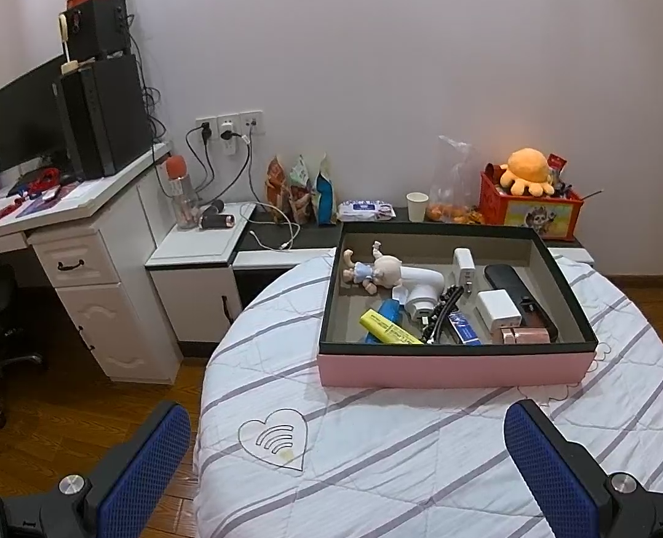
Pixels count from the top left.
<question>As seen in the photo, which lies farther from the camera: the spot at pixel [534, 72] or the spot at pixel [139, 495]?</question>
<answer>The spot at pixel [534, 72].</answer>
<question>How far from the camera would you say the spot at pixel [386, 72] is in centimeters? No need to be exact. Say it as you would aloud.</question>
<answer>One hundred thirteen centimetres.</answer>
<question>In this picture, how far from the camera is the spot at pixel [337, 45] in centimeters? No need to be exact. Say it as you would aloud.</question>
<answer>One hundred nine centimetres.</answer>
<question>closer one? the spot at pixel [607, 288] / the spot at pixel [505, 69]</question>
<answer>The spot at pixel [607, 288].</answer>
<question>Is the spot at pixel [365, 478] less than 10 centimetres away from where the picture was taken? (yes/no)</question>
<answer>No.</answer>
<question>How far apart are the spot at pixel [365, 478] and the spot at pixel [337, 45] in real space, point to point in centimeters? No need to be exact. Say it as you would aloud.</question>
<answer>One hundred twenty-two centimetres.</answer>
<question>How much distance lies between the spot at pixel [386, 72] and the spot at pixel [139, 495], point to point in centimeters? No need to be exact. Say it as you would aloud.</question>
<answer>One hundred twenty-nine centimetres.</answer>
